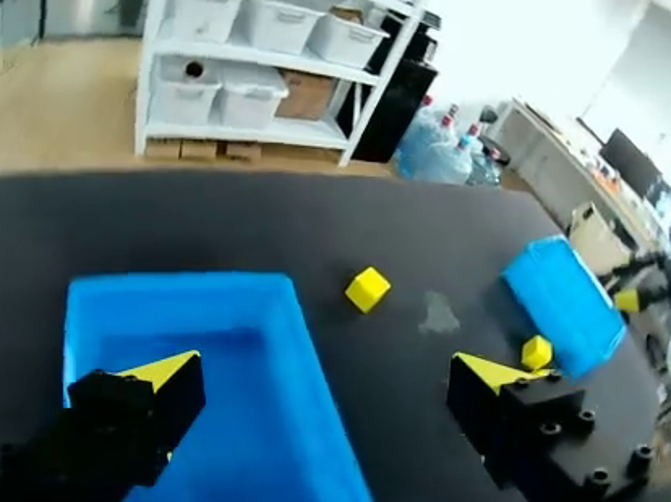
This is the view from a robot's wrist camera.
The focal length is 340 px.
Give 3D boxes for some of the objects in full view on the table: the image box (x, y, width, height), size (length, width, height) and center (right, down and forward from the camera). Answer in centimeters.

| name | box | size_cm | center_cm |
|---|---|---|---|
| yellow cube | [345, 267, 46, 47] | [3.3, 3.1, 2.8] | [3.3, 4.3, 36.4] |

